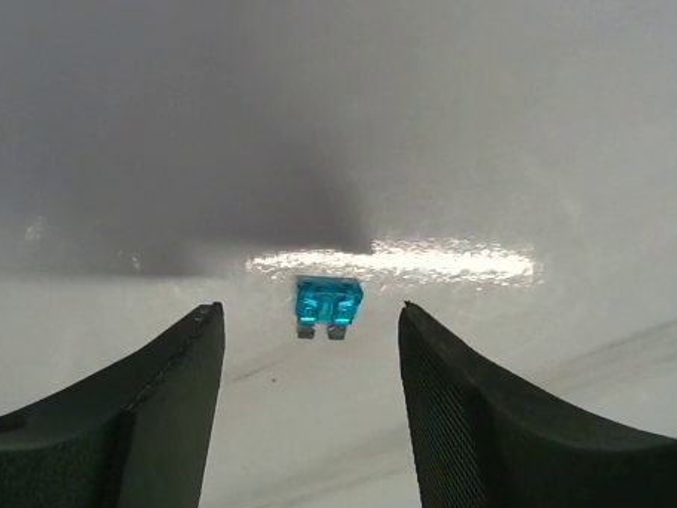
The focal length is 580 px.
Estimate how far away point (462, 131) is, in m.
0.158
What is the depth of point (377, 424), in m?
0.198
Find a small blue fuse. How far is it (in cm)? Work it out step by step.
Location: (328, 300)
Edge pixels: (296, 306), (358, 309)
Apparent span = sqrt((358 - 296)^2 + (309 - 306)^2) = 62 px
Actual span: about 1.8 cm
Depth = focal length * actual span / apparent span = 580 * 1.8 / 62 = 16.8 cm
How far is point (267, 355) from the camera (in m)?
0.180
